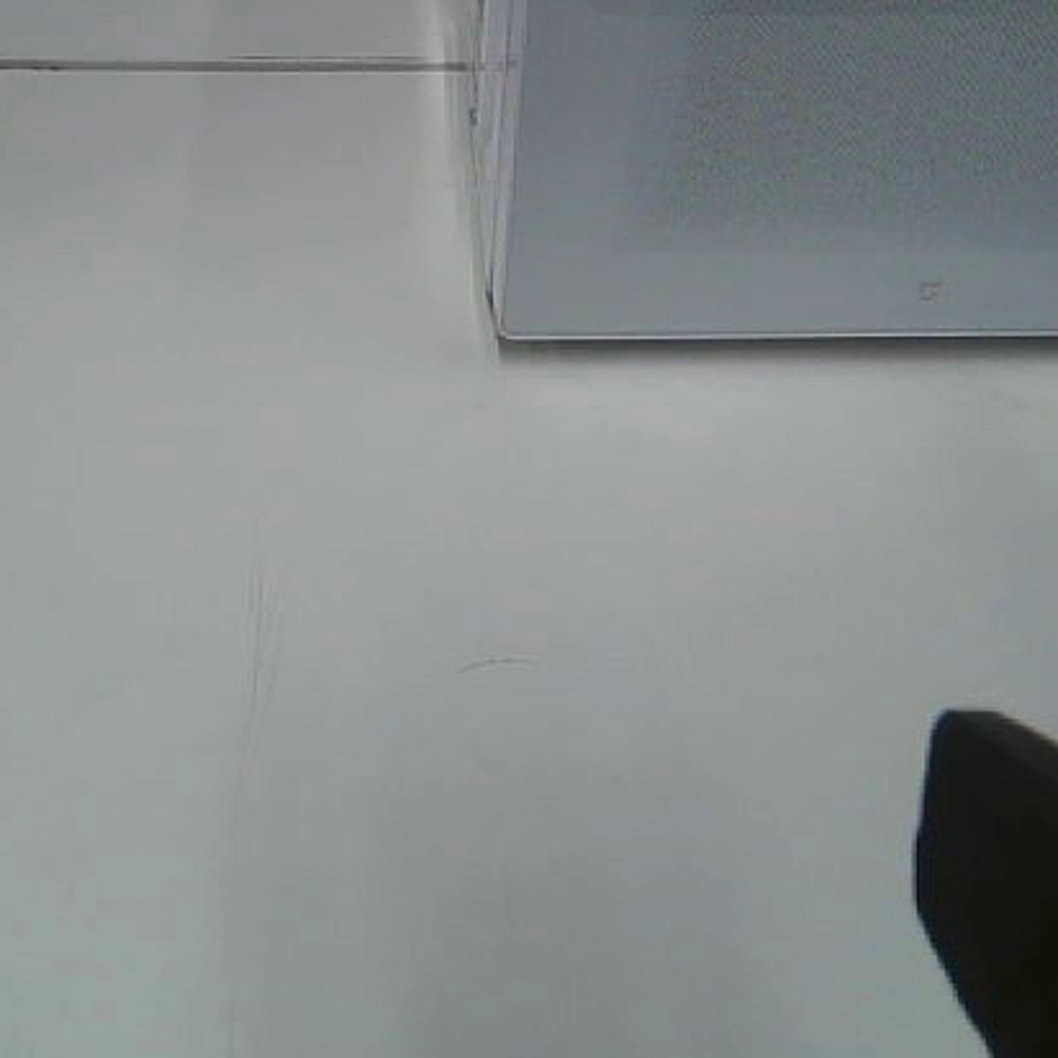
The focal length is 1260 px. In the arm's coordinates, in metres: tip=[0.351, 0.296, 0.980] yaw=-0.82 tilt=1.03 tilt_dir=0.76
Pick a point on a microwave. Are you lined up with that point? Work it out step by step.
Microwave: pixel (861, 137)
Going straight down, the gripper lands: below the picture
Offset right in the picture ≈ 0.165 m
Offset up in the picture ≈ 0.350 m
Picture right, in the arm's axes = (cos(yaw), sin(yaw)) = (cos(-0.82), sin(-0.82)) = (0.682, -0.731)
Picture up, in the arm's axes = (-sin(yaw), cos(yaw)) = (0.731, 0.682)
Move = offset right * picture right + offset up * picture up = 0.165 * (0.682, -0.731) + 0.350 * (0.731, 0.682) = (0.368, 0.118) m
Target = tip + move = (0.351, 0.296) + (0.368, 0.118) = (0.719, 0.414) m
Length of the move = sqrt(0.368^2 + 0.118^2) = 0.386 m
Lined up (within 0.02 m)? 0.386 >= 0.02, so no
